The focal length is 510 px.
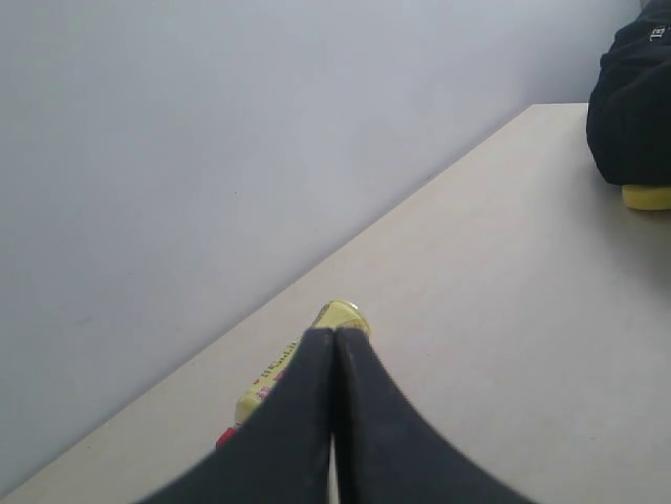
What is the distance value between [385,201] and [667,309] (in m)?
0.468

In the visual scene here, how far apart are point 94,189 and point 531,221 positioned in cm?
54.7

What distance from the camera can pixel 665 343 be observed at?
0.455m

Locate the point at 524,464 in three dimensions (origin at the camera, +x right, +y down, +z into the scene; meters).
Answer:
(0.149, 0.184, 0.407)

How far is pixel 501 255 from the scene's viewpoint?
0.648m

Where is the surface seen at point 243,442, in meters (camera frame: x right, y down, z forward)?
(-0.012, 0.030, 0.072)

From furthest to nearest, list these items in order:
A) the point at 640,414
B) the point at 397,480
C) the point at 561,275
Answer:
the point at 561,275 → the point at 640,414 → the point at 397,480

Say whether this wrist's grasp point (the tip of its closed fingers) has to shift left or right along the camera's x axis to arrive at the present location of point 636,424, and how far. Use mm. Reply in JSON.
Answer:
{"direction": "right", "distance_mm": 233}

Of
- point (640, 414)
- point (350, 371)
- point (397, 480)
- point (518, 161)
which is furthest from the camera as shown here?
point (518, 161)

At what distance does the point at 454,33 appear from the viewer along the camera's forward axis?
89.5 cm

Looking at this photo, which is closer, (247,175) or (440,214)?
(247,175)

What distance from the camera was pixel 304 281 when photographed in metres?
0.765

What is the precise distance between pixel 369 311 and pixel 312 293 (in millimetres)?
112

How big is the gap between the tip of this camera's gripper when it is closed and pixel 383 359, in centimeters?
46.1

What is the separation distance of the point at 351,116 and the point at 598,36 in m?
0.719

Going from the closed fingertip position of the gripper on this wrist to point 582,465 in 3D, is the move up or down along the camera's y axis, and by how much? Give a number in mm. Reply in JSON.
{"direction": "down", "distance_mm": 146}

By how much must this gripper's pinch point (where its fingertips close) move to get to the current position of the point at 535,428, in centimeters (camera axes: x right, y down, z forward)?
(16.5, 13.3, 31.0)

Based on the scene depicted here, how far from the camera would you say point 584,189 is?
70.9cm

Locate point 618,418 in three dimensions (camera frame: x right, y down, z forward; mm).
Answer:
(225, 150, 412)

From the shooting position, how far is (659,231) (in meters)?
0.582

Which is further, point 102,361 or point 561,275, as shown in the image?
point 102,361

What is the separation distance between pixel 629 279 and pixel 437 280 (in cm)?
20.8

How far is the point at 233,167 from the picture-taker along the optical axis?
69.9 centimetres

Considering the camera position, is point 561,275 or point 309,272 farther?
point 309,272

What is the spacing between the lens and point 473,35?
3.035 feet

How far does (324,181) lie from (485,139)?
385 mm

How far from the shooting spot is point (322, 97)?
0.764m
